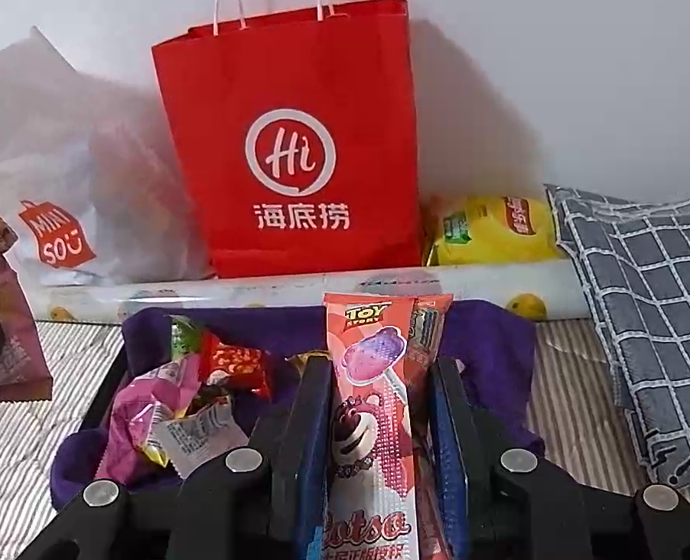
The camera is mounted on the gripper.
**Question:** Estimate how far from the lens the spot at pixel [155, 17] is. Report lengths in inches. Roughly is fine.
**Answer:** 17 in

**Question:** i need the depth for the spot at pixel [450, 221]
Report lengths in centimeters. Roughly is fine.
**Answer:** 47 cm

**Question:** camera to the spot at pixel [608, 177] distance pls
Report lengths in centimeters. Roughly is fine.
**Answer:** 49 cm

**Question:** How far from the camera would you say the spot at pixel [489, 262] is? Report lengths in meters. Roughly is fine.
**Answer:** 0.44 m

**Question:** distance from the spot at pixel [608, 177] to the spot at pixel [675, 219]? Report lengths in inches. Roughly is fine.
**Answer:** 4 in

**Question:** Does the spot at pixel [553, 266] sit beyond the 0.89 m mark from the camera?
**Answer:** No

